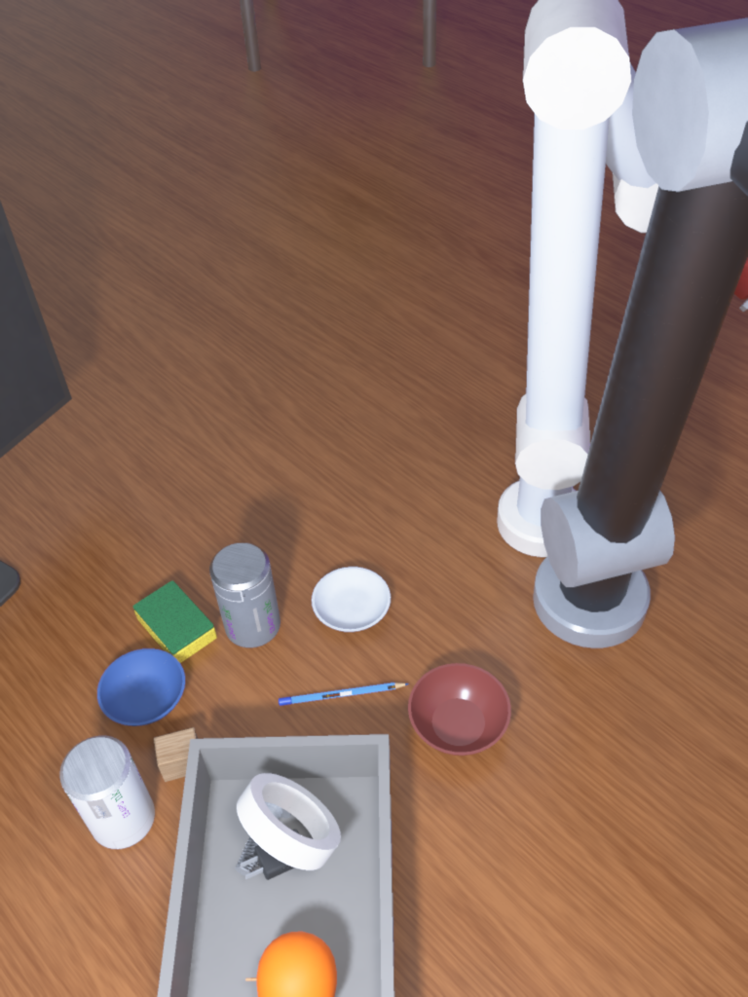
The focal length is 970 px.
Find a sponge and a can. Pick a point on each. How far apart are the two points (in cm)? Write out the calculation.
Sponge: pixel (174, 621), depth ≈ 113.3 cm
Can: pixel (245, 594), depth ≈ 105.6 cm
Gap across the image ≈ 10.1 cm
Depth gap = 113.3 − 105.6 = 7.7 cm
Distance = √(gap across the image² + depth gap²) = √(10.1² + 7.7²) = 12.7 cm
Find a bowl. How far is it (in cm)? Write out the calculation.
Location: (459, 709)
Edge pixels: (424, 674), (493, 743)
Apparent span = √((493 − 424)² + (743 − 674)²) = 98 px
Real span ≈ 10.4 cm
Distance from the camera = focal length × real span / apparent span = 970 × 10.4 / 98 = 102.9 cm
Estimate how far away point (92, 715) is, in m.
1.088
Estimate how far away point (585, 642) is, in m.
1.112
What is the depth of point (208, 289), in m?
1.601
